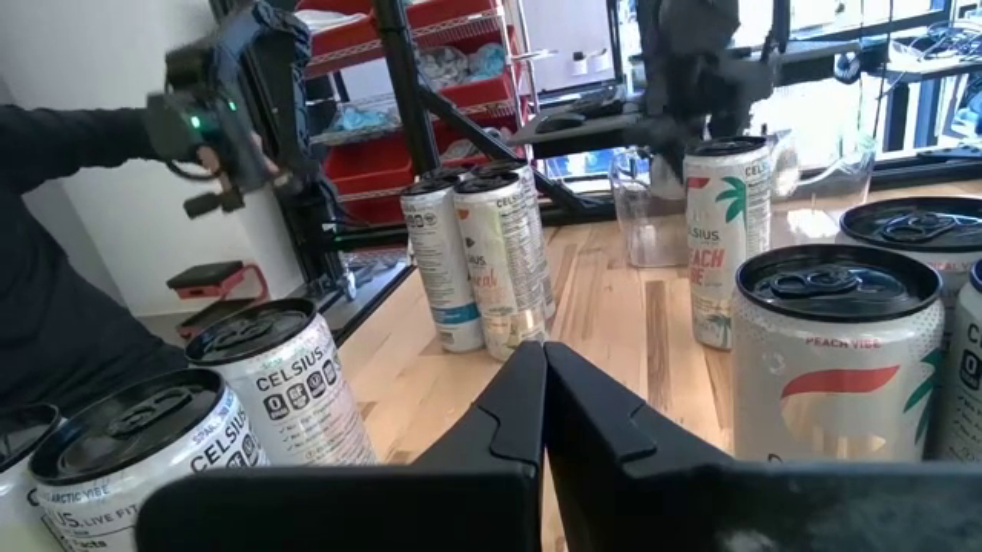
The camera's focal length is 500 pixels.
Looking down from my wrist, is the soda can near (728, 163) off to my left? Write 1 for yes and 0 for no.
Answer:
0
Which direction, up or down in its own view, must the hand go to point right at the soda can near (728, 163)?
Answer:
The answer is up.
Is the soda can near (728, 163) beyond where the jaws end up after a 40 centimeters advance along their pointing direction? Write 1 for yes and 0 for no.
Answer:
0
